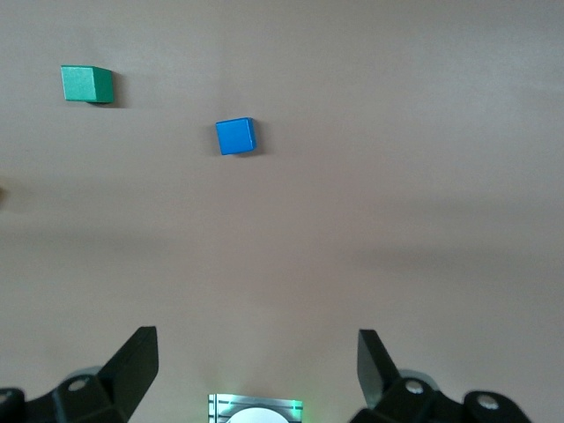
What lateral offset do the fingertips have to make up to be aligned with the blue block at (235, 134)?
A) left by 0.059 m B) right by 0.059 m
A
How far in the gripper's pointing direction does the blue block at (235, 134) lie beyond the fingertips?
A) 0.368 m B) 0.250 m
A
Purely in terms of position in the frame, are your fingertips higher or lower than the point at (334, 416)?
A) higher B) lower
A
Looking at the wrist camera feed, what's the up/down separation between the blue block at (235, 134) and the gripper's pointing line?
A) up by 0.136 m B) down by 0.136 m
A
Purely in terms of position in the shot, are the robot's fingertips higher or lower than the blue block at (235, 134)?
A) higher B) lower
B
